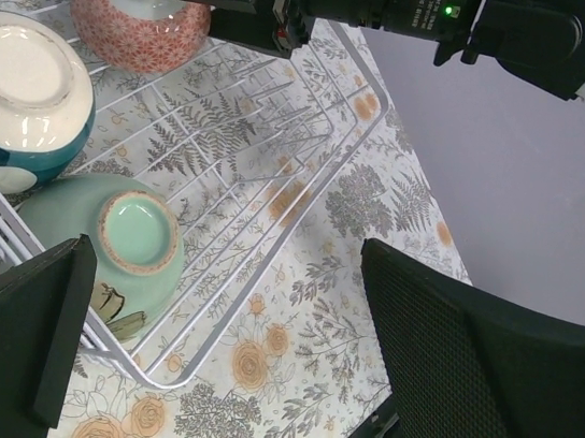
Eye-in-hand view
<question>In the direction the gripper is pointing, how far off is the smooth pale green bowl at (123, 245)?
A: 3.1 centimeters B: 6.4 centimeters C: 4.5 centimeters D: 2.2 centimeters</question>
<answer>B</answer>
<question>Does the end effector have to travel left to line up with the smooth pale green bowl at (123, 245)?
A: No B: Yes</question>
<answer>B</answer>
